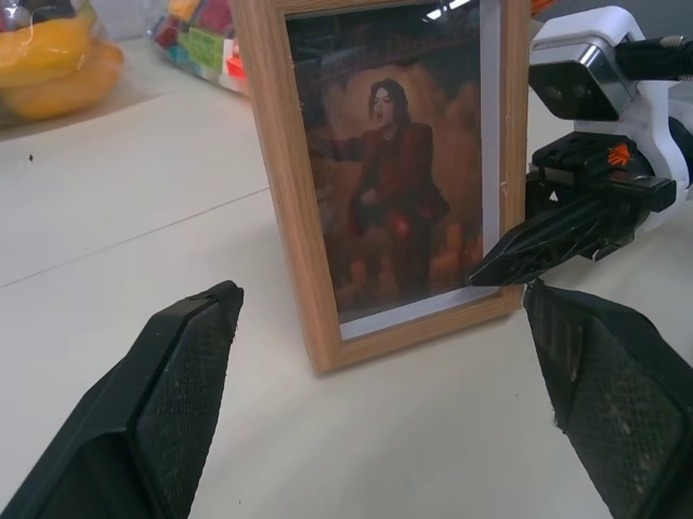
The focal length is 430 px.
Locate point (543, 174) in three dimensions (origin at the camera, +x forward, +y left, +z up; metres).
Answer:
(0.220, -0.102, 0.045)

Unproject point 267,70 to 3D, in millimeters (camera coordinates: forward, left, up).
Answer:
(147, 27, 66)

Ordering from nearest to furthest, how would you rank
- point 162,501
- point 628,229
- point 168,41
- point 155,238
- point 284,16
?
point 162,501 → point 284,16 → point 628,229 → point 155,238 → point 168,41

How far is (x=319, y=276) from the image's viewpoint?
0.184 meters

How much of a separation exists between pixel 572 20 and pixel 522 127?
0.055m

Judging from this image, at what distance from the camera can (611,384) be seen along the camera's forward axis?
0.226ft

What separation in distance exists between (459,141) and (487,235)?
4.9 centimetres

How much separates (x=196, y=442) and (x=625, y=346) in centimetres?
7.3

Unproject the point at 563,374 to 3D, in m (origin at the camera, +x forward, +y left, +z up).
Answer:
(0.083, -0.043, -0.022)

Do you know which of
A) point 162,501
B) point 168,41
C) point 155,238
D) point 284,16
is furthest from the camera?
point 168,41

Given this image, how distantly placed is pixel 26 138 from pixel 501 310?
46.2cm

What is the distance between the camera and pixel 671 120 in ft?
0.674

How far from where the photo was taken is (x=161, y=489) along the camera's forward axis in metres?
0.062

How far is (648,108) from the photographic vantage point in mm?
189

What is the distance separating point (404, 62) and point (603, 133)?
0.368ft

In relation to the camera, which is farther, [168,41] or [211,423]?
[168,41]

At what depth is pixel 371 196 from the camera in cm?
18.6

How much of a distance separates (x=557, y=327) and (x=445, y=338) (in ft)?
0.475

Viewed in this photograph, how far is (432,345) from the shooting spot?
0.226 m

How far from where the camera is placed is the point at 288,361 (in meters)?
0.221

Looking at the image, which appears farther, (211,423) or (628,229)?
(628,229)

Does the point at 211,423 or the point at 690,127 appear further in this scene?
the point at 690,127

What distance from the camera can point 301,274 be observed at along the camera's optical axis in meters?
0.182
